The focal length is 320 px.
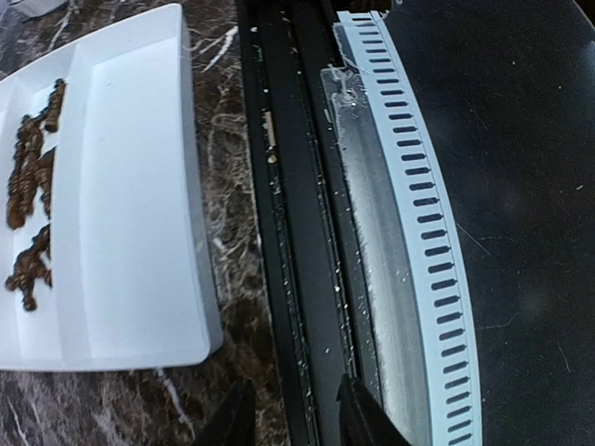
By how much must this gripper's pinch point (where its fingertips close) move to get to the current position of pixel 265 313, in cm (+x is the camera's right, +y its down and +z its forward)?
(-1.7, -0.1, 9.2)

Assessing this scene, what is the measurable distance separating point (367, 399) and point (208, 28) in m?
0.293

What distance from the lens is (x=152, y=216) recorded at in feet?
0.661

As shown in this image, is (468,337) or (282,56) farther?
(282,56)

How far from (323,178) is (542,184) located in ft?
0.582

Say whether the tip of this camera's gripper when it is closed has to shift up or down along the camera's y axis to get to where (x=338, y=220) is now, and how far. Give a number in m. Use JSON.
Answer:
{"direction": "up", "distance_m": 0.056}

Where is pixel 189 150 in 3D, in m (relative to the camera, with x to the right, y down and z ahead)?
(-0.062, -0.046, 0.188)

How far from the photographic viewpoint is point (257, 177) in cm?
20.5

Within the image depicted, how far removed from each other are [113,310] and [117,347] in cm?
2.5

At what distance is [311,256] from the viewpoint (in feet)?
0.627

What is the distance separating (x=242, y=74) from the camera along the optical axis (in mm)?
226

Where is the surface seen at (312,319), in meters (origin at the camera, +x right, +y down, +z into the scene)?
(0.014, 0.056, 0.182)

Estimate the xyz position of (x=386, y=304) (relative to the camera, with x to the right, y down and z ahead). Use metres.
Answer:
(0.058, 0.048, 0.181)

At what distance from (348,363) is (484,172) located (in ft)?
0.530

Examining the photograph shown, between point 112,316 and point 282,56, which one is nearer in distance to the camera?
point 112,316

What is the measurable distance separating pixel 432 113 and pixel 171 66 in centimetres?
21.1

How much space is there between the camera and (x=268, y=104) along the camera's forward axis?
0.219 meters

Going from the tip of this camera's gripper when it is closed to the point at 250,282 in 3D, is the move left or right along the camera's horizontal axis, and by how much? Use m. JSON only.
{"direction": "left", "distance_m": 0.026}

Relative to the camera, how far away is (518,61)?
224mm

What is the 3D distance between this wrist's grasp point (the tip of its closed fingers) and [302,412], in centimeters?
9.5

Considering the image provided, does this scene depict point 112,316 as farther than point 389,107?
No

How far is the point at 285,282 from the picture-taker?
18.9 cm

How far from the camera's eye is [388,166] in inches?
7.92

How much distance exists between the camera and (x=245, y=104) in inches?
8.64

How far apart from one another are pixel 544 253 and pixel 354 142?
165 mm
